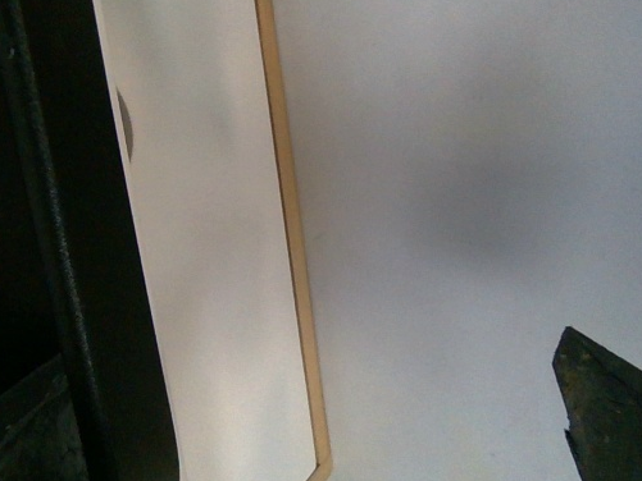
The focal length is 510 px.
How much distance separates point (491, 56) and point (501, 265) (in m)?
0.080

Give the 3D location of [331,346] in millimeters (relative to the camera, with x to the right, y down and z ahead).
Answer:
(5, 52, 254)

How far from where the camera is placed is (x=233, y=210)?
201 millimetres

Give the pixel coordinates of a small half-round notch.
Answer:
[127,128]

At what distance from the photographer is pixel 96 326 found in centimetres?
7.4

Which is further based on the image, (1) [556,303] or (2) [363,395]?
(2) [363,395]

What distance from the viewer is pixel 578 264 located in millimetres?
195

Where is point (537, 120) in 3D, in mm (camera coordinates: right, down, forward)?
(78, -43, 190)

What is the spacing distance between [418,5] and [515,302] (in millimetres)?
123

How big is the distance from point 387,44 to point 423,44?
15mm

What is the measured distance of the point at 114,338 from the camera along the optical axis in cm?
7.7

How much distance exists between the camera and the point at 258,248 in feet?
0.705

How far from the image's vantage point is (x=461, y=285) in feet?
0.711

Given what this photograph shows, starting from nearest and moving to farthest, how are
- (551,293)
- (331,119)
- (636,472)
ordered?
(636,472) < (551,293) < (331,119)

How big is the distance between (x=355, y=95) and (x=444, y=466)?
0.174 meters

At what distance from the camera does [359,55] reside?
8.46 inches

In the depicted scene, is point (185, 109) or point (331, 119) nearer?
point (185, 109)

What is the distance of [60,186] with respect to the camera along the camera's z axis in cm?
7.0
